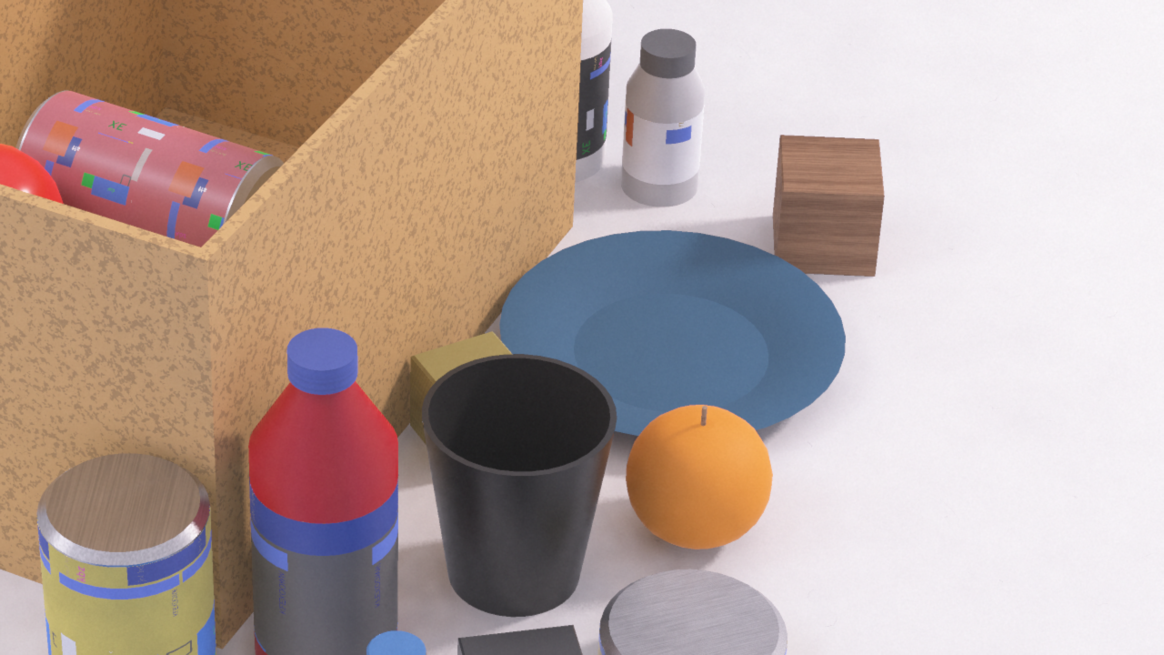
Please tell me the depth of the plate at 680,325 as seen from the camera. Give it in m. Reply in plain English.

Along the camera's viewing axis, the plate at 680,325 is 1.66 meters out.

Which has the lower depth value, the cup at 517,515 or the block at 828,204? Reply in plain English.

Looking at the cup at 517,515 and the block at 828,204, the camera sits closer to the cup.

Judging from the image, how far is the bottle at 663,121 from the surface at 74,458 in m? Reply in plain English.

The actual distance between the bottle at 663,121 and the surface at 74,458 is close to 0.43 meters.

